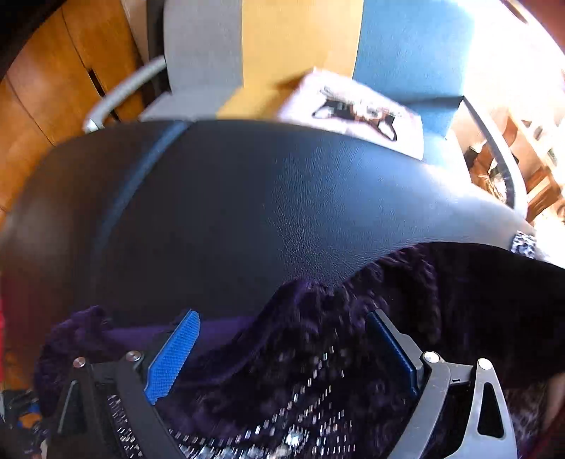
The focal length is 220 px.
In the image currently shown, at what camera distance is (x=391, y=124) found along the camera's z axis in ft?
1.482

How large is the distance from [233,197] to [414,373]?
21.9cm

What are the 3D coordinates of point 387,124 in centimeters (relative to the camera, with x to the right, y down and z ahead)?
(27.6, -31.7, 44.8)

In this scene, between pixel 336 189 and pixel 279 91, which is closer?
pixel 336 189

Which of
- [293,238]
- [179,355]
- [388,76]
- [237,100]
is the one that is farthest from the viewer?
[237,100]

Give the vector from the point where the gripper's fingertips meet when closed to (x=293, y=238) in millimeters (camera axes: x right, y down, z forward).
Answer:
(12, -45, 80)

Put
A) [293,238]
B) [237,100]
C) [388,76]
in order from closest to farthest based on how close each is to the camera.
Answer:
[293,238], [388,76], [237,100]

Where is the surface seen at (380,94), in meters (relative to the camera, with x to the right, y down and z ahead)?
(0.323, -0.494, 0.519)

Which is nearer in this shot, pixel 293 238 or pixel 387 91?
pixel 293 238

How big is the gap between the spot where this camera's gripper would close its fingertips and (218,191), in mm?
158

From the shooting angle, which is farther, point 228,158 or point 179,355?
point 228,158

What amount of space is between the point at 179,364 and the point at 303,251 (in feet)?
0.484

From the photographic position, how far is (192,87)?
2.189 ft

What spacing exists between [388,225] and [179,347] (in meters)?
0.219

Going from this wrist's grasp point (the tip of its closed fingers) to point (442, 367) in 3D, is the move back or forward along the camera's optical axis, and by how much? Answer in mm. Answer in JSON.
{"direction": "back", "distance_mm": 70}

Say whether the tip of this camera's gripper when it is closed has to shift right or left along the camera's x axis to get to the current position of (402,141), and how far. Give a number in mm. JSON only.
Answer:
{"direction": "right", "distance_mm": 305}

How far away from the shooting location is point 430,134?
1.710 ft

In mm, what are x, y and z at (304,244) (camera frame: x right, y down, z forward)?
(23, -3, 207)

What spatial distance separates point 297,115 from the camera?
1.532 ft

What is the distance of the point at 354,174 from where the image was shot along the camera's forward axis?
0.238 m

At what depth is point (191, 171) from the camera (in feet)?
0.794

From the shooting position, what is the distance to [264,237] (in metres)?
0.210

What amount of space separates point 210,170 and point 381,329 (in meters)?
0.239

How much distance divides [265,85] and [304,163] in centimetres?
62.5

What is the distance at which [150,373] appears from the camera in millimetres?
63

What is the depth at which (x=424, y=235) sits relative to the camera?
8.17 inches

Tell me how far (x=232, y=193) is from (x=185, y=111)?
0.665 m
